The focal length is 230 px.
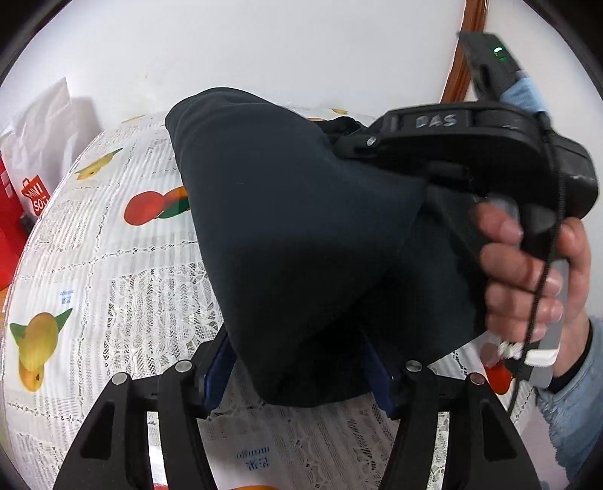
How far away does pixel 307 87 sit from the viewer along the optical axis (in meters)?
0.423

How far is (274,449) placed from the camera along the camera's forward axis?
0.267 ft

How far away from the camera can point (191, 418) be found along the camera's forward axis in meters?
0.051

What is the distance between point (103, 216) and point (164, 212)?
0.229 ft

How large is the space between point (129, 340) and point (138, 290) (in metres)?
0.034

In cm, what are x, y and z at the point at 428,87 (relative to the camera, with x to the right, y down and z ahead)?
(38.1, -49.8, 44.3)

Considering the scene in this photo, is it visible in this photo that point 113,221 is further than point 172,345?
Yes

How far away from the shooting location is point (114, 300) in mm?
113

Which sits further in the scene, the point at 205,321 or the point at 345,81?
the point at 345,81

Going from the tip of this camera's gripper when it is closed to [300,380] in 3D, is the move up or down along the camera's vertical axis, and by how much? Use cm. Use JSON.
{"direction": "down", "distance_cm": 2.2}

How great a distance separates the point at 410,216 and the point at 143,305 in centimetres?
15.2

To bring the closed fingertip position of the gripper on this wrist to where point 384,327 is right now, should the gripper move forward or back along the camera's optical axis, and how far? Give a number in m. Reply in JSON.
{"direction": "back", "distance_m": 0.022}

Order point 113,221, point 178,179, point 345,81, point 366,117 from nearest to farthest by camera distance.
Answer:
1. point 113,221
2. point 178,179
3. point 345,81
4. point 366,117

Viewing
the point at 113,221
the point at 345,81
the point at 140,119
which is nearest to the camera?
the point at 113,221

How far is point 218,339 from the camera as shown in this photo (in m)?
0.090

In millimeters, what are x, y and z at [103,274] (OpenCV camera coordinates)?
(-138, 11, 122)

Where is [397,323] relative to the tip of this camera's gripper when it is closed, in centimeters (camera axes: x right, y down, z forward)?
(5.3, -0.1, -2.1)

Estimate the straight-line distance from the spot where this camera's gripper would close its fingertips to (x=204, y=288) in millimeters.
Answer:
59

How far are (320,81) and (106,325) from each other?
0.577 meters

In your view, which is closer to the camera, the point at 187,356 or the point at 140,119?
the point at 187,356

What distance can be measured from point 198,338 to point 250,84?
0.509m

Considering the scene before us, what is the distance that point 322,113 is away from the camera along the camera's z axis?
1.403ft

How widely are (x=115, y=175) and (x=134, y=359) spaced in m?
0.225

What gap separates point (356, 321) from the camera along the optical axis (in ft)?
0.358

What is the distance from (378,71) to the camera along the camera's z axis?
0.402 metres

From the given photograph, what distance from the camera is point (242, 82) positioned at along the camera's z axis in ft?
1.249

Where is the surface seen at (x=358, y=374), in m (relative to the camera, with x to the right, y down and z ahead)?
(0.032, 0.059, 0.105)
